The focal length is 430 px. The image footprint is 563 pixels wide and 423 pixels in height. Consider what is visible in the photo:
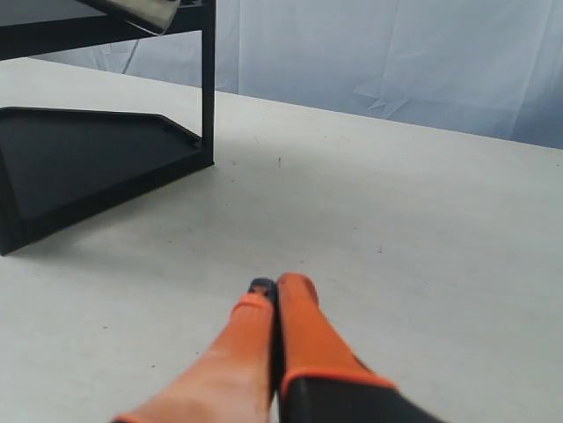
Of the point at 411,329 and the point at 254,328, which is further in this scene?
the point at 411,329

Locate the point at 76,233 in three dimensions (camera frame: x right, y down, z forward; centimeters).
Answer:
(-17.9, 3.5, 38.6)

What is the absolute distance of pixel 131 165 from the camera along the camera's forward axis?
1.491ft

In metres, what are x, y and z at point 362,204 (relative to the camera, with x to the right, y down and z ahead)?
(0.089, 0.011, 0.467)

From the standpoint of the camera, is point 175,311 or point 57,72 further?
point 57,72

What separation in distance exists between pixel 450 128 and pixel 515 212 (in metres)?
0.267

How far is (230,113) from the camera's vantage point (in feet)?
2.048

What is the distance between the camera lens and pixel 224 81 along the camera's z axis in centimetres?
74.9

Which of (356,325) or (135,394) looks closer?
(135,394)

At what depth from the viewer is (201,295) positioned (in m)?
0.342

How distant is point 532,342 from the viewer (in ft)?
1.107

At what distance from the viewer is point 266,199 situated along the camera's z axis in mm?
457

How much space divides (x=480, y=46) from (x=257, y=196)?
43.1 centimetres

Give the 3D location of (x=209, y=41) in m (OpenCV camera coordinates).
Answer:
(-0.069, -0.150, 0.429)

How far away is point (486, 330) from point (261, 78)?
0.530 metres

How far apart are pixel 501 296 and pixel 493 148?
0.988 feet

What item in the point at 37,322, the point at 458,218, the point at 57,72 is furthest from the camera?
the point at 57,72

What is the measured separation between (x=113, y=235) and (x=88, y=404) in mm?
157

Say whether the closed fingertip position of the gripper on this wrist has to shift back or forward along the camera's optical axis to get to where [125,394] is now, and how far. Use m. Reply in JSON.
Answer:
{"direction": "forward", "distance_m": 0.152}

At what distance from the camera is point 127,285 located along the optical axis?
0.343m

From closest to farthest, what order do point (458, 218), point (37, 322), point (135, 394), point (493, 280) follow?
1. point (135, 394)
2. point (37, 322)
3. point (493, 280)
4. point (458, 218)

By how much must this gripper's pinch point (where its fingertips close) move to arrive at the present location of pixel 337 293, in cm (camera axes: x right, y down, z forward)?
(4.8, 5.0, 23.9)

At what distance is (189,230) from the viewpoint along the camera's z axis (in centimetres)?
40.4

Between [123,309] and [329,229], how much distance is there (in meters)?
0.200

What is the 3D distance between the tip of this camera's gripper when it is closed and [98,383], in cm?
21.2

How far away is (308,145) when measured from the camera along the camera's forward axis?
0.565 meters

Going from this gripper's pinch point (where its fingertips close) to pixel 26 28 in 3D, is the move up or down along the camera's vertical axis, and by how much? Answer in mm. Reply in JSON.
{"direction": "up", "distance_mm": 144}
